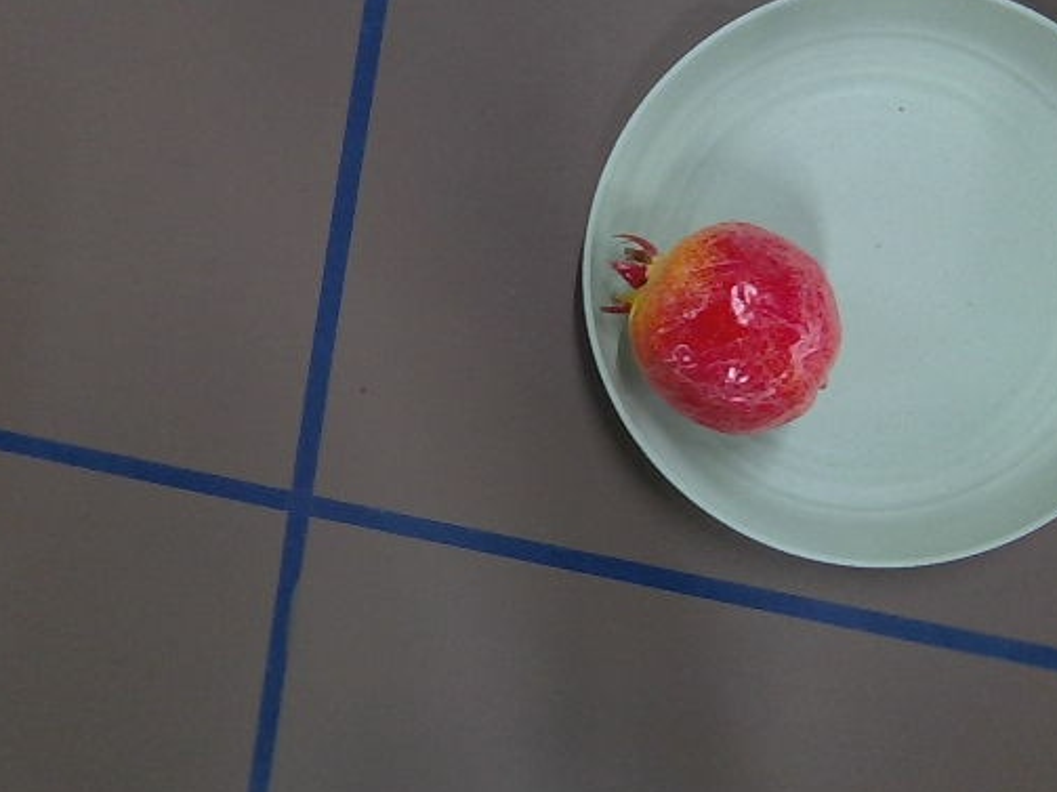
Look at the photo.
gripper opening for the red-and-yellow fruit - 75 mm.
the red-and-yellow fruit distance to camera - 341 mm.
